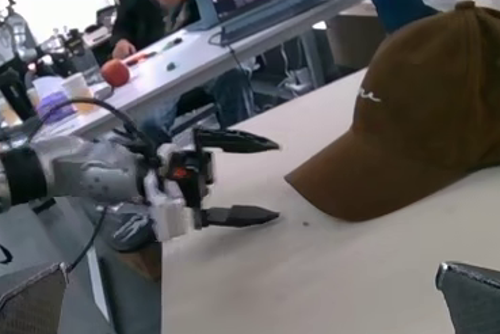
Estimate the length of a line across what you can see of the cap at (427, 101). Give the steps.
True size ~ 14.2 cm
Edge pixels: (401, 29), (457, 179)
Apparent size = sqrt((457 - 401)**2 + (179 - 29)**2) = 160 px
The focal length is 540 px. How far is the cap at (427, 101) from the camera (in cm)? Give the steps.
Depth = focal length * true size / apparent size = 540 * 14.2 / 160 = 47.9 cm
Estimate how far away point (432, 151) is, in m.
0.468
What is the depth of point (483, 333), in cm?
8.9
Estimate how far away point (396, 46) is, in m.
0.470
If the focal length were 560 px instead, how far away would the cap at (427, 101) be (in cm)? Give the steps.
Depth = focal length * true size / apparent size = 560 * 14.2 / 160 = 49.7 cm
